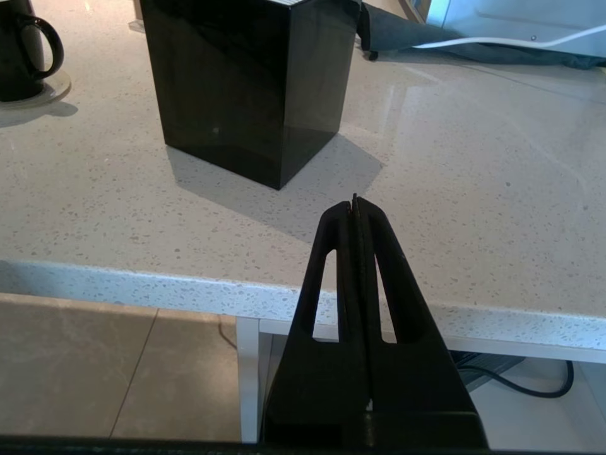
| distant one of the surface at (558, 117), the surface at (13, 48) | the surface at (558, 117) |
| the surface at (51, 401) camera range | 103.2 centimetres |
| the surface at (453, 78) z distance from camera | 58.5 centimetres |
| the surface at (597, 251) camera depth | 35.0 centimetres |
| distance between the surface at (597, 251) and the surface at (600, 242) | 1.4 centimetres |
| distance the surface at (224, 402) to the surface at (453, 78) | 92.7 centimetres |
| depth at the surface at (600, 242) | 35.8 centimetres |
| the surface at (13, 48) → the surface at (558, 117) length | 63.7 centimetres |
